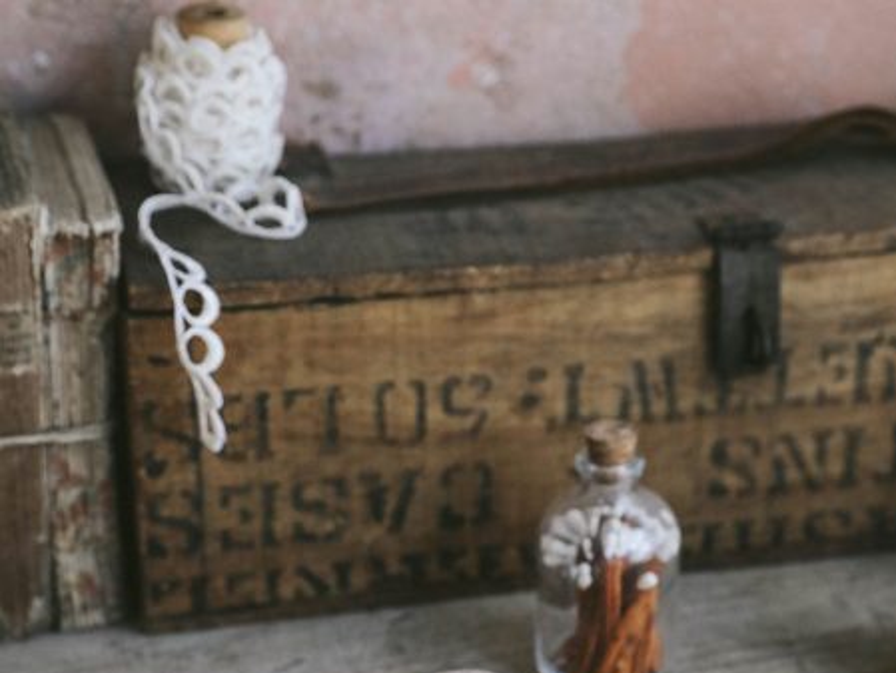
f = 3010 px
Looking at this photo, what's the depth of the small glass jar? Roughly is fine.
1.2 m
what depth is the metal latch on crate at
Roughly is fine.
1.3 m
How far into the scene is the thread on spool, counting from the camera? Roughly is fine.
1.3 m
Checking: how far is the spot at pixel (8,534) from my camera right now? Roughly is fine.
1.3 m
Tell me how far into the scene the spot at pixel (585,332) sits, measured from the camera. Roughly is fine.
1.3 m
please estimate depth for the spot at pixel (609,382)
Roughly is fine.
1.3 m
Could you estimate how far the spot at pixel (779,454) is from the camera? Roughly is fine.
1.3 m
